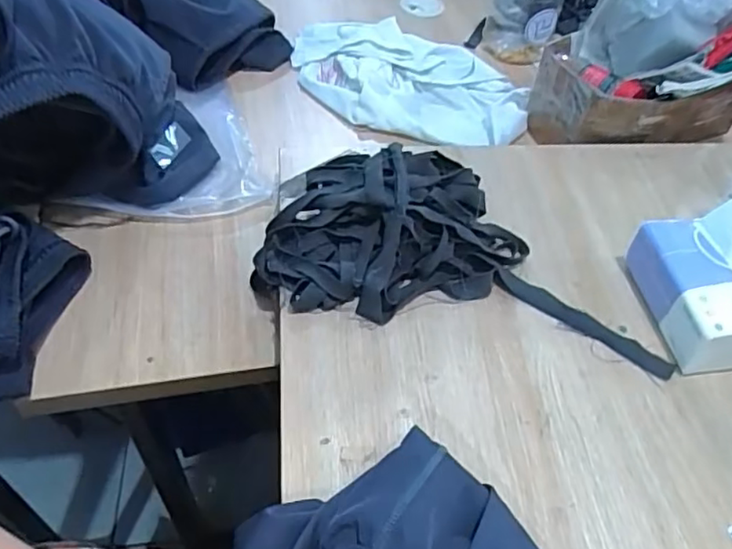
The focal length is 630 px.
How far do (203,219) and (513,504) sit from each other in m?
0.388

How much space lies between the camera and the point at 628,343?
0.510 metres

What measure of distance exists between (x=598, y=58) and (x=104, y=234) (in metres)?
0.583

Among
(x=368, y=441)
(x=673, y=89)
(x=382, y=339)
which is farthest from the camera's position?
(x=673, y=89)

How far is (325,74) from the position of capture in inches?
30.72

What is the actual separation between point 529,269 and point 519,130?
0.238 m

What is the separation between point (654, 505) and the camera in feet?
1.404

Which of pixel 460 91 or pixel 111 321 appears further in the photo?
pixel 460 91

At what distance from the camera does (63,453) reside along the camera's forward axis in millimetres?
1194

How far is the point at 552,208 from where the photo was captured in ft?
2.147

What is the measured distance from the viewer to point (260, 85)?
2.563 ft

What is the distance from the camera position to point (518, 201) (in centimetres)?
66.1

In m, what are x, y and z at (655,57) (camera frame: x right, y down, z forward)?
(0.315, -0.236, 0.680)

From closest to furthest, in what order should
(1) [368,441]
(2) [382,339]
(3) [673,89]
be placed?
1. (1) [368,441]
2. (2) [382,339]
3. (3) [673,89]

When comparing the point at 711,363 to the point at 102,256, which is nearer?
the point at 711,363

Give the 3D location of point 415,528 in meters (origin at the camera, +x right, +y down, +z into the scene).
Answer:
(0.028, 0.144, 0.355)

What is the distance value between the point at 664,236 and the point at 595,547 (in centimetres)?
25.4

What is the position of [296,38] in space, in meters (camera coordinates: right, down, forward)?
(-0.091, -0.306, 0.811)

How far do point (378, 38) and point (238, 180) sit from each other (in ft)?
0.940

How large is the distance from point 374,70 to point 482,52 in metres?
0.193

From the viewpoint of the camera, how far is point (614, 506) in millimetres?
425

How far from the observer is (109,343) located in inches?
20.78

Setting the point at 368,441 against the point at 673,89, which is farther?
the point at 673,89
